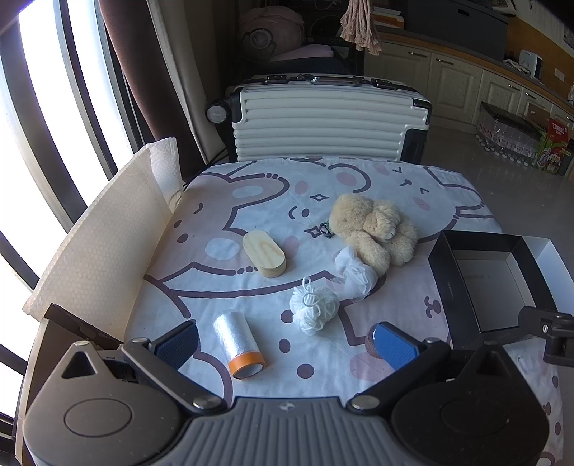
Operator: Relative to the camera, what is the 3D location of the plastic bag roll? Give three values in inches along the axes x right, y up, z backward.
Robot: (-1.8, -4.5, -11.6)
